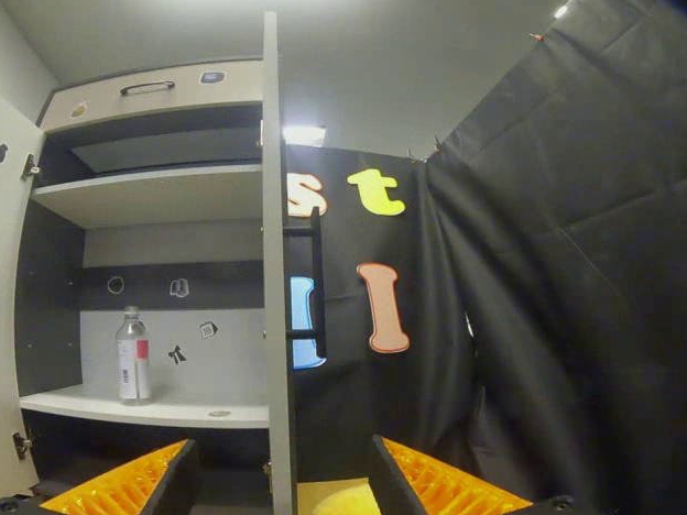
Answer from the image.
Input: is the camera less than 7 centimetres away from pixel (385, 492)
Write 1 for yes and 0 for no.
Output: 0
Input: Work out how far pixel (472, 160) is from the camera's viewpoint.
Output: 119.8 centimetres
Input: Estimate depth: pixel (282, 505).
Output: 22.3 centimetres
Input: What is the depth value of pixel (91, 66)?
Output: 186.1 centimetres
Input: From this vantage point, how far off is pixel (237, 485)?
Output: 51.0 centimetres
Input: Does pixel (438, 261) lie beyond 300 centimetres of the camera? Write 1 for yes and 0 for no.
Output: 0
